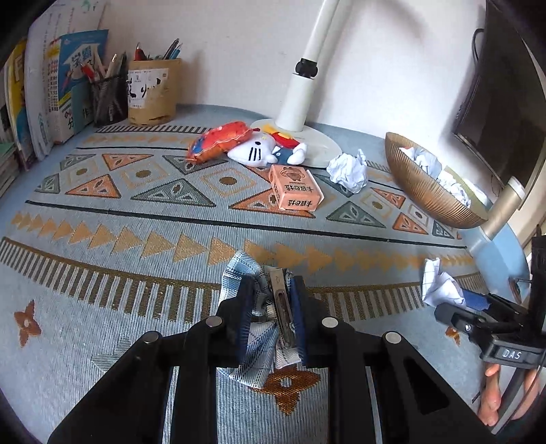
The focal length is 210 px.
What distance separates the orange cushion toy at (218, 142) from the camera, in m? Leave out the unit. -> 0.216
What's the camera depth reading for the blue plaid bow hair clip at (239, 270), in m? Leave out the unit. -> 0.117
Find the depth of the orange box at (297, 190). Use m. Leave out the unit. -> 0.203
Please report the distance between the lens and the plush cat at (259, 152). Use m. Leave out the unit. -> 0.229
depth from camera for pixel (318, 341)
Use m. Leave out the unit. -> 0.067
Straight-line distance, the orange cushion toy at (218, 142) to the blue plaid bow hair clip at (239, 270), in m? Leave out the unit. -> 0.161
Quick one: depth of pixel (233, 82), in m? Leave out the unit. -> 0.327
Okay, pixel (415, 305) versus pixel (99, 307): which one's closer to the camera? -> pixel (99, 307)
